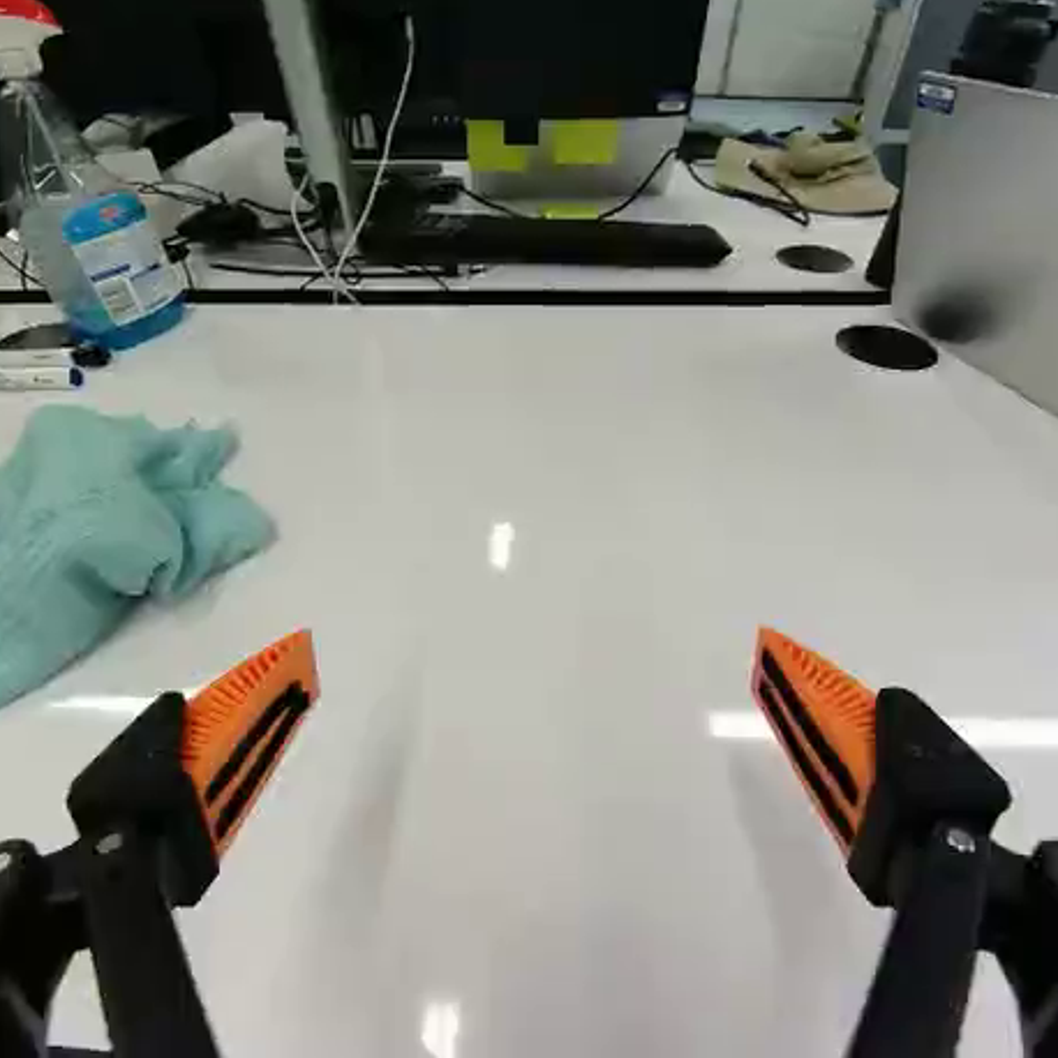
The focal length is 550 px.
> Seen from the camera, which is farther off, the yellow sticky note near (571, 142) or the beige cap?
The beige cap.
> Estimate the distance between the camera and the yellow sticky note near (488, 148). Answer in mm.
673 mm.
